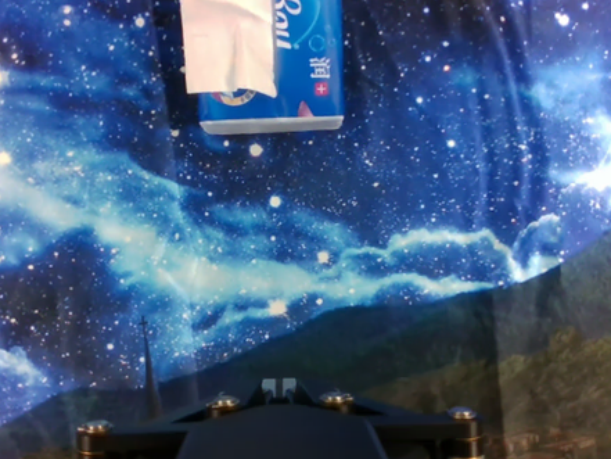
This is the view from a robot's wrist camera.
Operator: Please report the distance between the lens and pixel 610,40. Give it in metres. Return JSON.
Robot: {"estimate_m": 0.453}
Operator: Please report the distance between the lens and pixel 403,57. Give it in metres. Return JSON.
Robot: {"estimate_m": 0.445}
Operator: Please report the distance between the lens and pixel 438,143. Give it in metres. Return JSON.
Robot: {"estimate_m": 0.448}
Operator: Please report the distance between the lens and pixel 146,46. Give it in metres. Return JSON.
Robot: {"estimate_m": 0.435}
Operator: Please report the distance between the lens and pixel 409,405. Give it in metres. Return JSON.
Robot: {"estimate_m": 0.453}
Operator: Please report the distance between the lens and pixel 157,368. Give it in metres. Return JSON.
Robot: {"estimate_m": 0.442}
